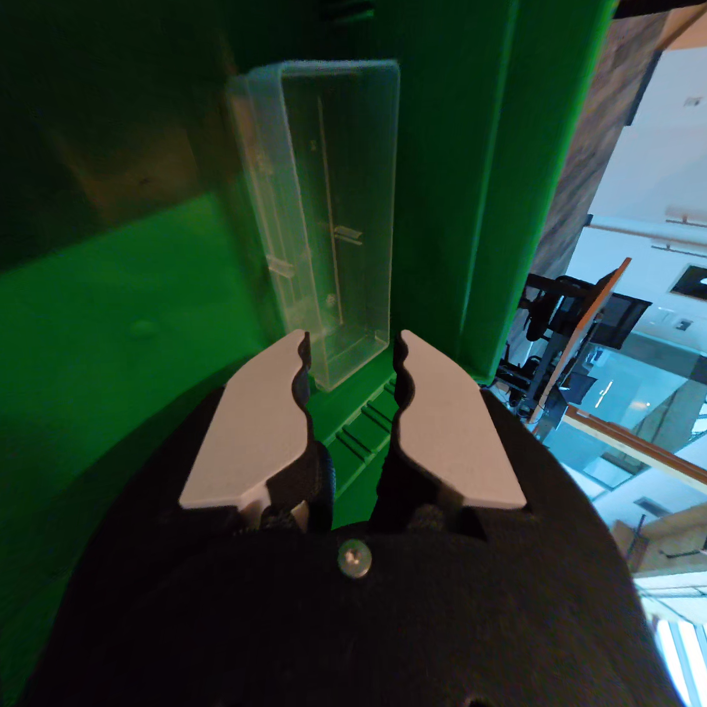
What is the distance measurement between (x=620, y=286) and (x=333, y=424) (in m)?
5.584

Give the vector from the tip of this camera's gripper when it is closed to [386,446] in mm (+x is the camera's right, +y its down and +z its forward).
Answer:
(20, 65, 36)

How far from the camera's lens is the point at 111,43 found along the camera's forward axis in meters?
0.086

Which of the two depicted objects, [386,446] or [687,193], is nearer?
[386,446]

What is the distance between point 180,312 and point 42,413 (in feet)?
0.202

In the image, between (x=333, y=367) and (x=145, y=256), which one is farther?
(x=333, y=367)

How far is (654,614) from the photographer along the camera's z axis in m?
4.868

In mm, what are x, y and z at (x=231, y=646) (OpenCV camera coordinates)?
(-17, 40, 41)

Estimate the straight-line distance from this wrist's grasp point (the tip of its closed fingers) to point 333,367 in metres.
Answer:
0.050

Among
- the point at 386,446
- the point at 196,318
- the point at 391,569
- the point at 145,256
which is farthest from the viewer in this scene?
the point at 386,446

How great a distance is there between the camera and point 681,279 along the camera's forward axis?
3.664 meters

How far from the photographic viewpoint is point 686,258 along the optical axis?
3.483m

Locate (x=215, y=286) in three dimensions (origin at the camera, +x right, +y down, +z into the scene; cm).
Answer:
(-6.6, -3.2, 14.1)

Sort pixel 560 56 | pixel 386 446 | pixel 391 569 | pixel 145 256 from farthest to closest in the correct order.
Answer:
pixel 386 446 → pixel 145 256 → pixel 560 56 → pixel 391 569

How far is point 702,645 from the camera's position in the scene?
4.146m

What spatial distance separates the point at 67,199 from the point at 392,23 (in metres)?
0.131

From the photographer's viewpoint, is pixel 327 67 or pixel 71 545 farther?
pixel 71 545

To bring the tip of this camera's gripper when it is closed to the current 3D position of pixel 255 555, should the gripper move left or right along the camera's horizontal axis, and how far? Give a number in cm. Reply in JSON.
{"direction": "left", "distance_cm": 1.6}

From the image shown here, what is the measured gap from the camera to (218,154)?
11.8 centimetres

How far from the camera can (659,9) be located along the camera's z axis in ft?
3.431

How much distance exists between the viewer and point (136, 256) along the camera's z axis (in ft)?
0.371

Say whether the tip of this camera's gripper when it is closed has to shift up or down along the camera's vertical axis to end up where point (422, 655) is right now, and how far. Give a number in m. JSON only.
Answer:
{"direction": "down", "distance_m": 0.049}

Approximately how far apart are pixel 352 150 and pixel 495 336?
0.407 feet

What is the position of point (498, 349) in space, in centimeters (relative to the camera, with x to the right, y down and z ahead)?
(8.8, -0.2, 18.0)

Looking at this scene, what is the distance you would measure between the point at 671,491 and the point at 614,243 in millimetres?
3851

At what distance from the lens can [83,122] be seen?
89 millimetres

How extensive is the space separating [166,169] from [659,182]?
495.6cm
